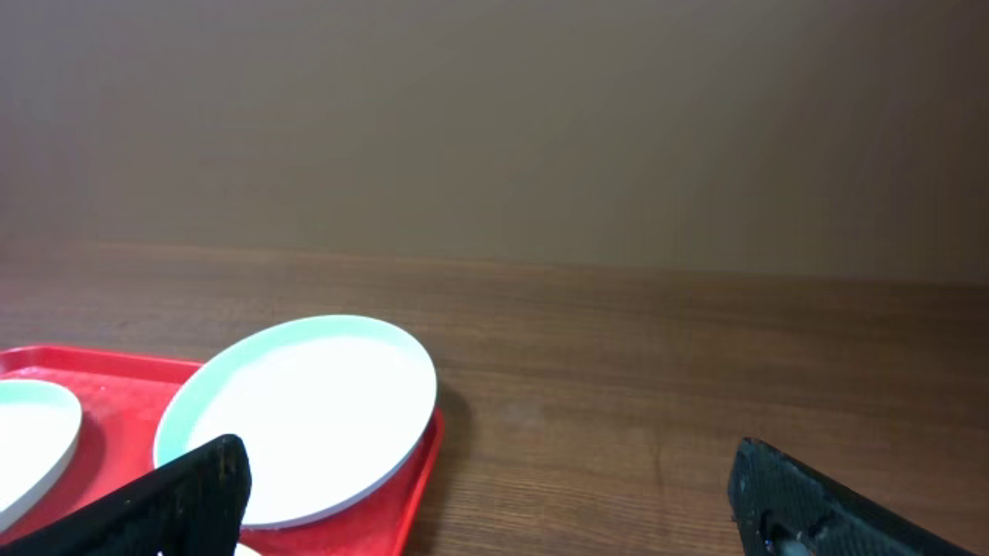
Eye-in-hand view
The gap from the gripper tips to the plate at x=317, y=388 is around 327 millimeters.
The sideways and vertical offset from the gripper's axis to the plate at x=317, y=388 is 136 millimeters left and 170 millimeters down.
